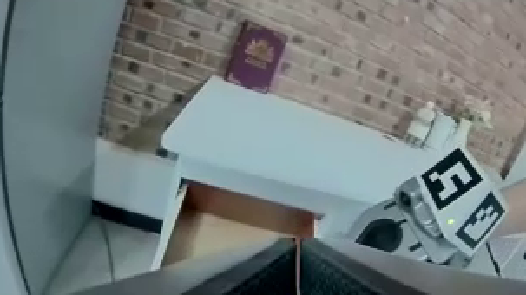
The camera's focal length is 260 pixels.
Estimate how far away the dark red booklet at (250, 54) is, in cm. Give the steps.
Physical size ≈ 16.6 cm
Edge pixels: (231, 48), (278, 64)
Size in pixels = √((278 - 231)² + (64 - 48)²) = 50 px
Distance = focal length · physical size / size in pixels = 260 · 16.6 / 50 = 86.3 cm
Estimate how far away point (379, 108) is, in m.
1.08
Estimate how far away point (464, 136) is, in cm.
107.7
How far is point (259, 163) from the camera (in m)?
0.42
